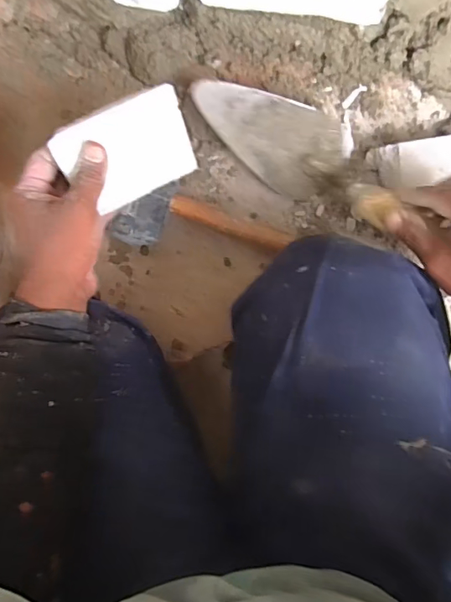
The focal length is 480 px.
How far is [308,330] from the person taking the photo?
14.32 inches

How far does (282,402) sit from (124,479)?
5.68 inches

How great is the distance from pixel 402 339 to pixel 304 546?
17.8 cm

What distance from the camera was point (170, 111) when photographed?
0.398 metres

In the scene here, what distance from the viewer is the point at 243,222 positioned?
0.506 m

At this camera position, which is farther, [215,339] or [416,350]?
[215,339]

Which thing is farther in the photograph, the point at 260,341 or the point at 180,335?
the point at 180,335

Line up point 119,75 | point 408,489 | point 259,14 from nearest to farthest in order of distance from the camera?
point 408,489, point 259,14, point 119,75

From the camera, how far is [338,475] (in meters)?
0.365

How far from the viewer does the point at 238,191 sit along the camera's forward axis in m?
0.539

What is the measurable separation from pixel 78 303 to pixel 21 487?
0.455 feet

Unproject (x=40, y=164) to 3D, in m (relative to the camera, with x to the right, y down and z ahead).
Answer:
(-0.151, -0.112, 0.391)

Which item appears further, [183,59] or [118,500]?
[183,59]

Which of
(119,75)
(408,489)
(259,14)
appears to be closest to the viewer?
(408,489)

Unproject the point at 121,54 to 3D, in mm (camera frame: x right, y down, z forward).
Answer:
(-113, -269, 523)

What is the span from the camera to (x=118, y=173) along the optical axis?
405 millimetres

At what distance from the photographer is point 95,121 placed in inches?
15.04

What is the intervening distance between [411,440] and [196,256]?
30.1 centimetres

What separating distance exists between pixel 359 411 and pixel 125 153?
27.9 centimetres

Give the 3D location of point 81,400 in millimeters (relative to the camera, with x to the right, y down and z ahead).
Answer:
(-112, 77, 372)

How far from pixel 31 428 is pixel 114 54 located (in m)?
0.409

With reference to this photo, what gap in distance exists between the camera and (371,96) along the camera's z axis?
51.5 cm

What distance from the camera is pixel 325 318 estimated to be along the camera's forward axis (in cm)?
36.0
